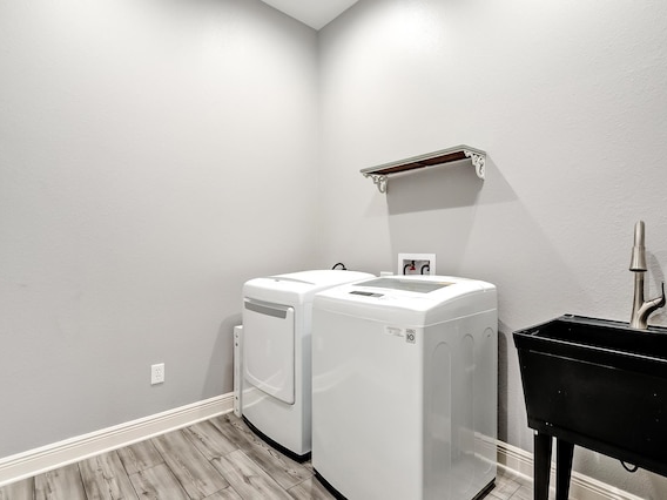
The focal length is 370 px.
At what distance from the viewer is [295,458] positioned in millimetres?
1877

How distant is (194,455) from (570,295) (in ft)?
6.55

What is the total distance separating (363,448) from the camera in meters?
1.45

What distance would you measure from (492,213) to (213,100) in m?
1.85

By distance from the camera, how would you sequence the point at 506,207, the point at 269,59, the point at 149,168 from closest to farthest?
the point at 506,207 < the point at 149,168 < the point at 269,59

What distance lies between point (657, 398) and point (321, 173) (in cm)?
242

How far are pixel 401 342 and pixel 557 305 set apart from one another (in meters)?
0.81

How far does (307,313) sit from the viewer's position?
6.02ft

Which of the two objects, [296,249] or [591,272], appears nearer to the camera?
[591,272]

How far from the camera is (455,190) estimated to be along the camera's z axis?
2004mm

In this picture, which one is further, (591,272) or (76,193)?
(76,193)

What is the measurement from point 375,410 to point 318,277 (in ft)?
2.82

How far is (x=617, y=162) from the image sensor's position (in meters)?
1.43

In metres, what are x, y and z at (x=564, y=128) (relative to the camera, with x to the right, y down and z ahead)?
(1.01, -0.53, 1.58)

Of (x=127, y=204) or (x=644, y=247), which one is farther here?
(x=127, y=204)

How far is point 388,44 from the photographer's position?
238cm

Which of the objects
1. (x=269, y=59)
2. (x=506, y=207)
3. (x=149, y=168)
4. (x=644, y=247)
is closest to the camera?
(x=644, y=247)

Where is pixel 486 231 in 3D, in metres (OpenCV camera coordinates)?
(0.79, -0.09, 1.85)

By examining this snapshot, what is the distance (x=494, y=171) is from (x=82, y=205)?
6.96 feet

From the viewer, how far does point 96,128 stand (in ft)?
6.47

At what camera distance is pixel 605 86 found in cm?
146

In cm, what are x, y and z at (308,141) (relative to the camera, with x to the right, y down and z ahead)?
(-20, -86, 290)

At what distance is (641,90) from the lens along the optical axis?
1.37 m
